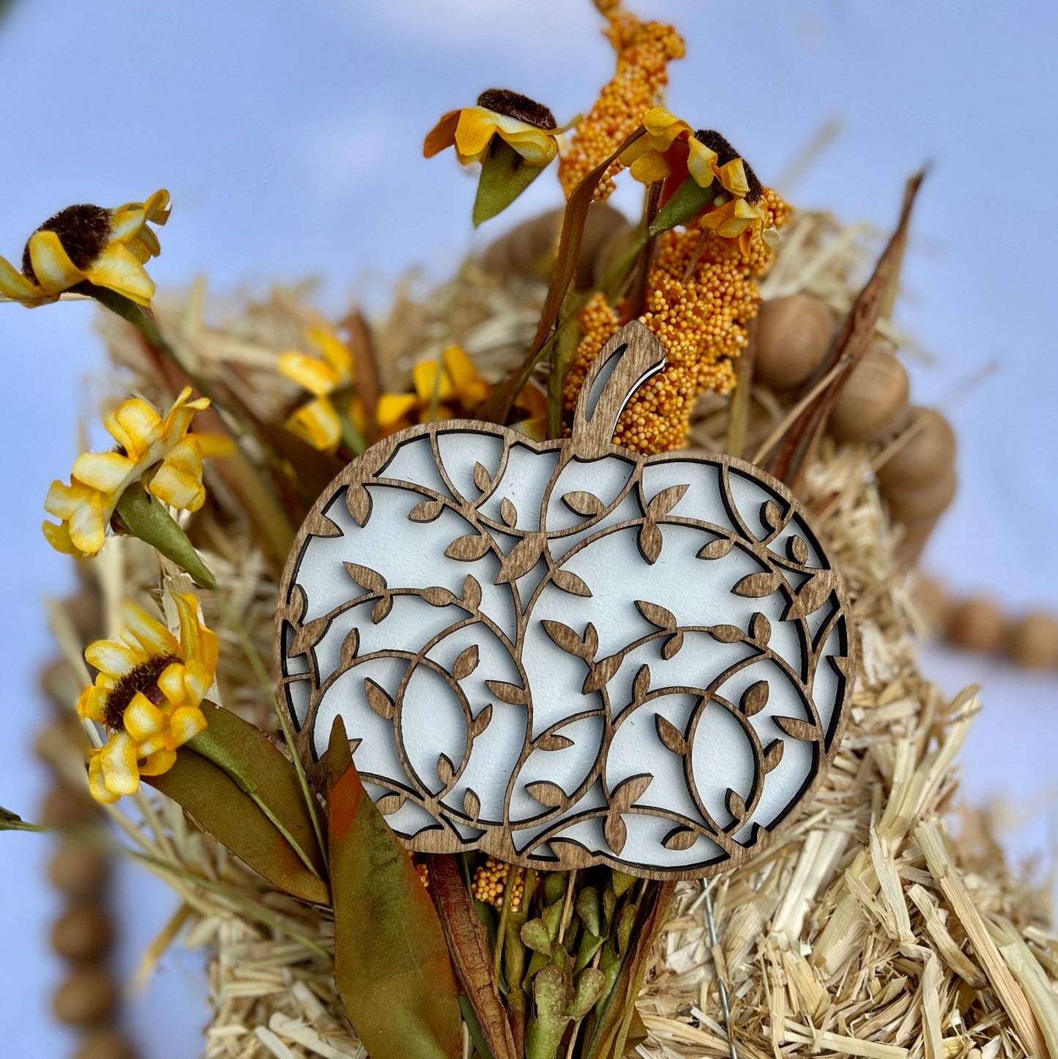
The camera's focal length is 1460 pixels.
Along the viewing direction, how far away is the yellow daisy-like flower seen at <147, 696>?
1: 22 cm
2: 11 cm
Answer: 1: 22 cm
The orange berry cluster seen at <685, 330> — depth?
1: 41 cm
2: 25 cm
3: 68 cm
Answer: 2: 25 cm
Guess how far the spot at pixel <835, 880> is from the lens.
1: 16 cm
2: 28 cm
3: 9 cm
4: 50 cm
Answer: 2: 28 cm
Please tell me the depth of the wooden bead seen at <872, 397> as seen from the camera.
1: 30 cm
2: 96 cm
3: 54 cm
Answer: 1: 30 cm
